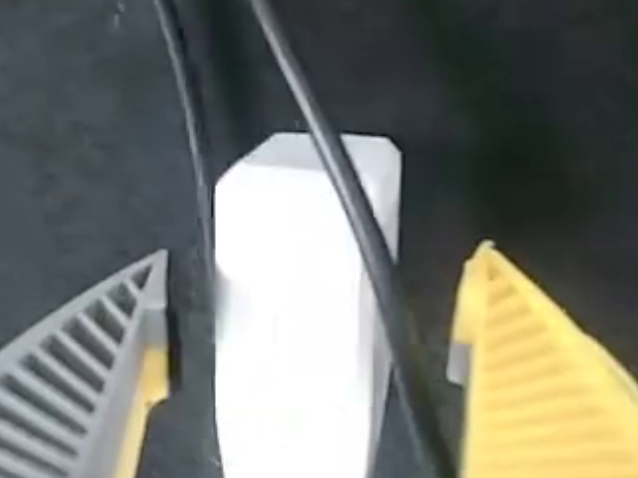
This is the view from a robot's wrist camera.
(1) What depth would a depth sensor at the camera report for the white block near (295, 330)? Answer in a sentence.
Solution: It's about 11.6 centimeters away.
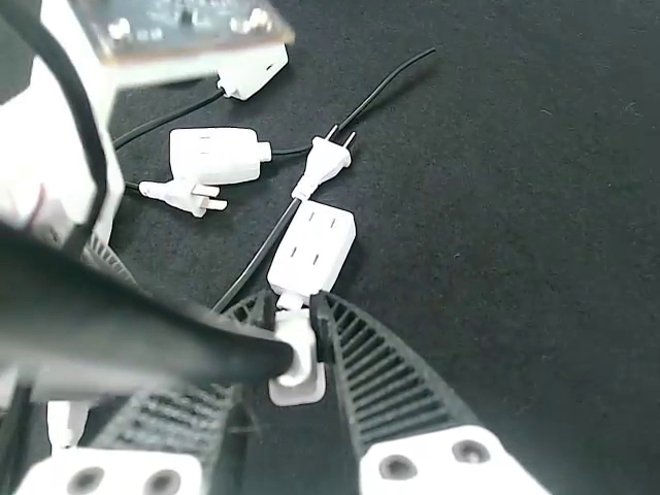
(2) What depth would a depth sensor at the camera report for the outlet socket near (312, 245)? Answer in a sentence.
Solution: It's about 22.8 centimeters away.
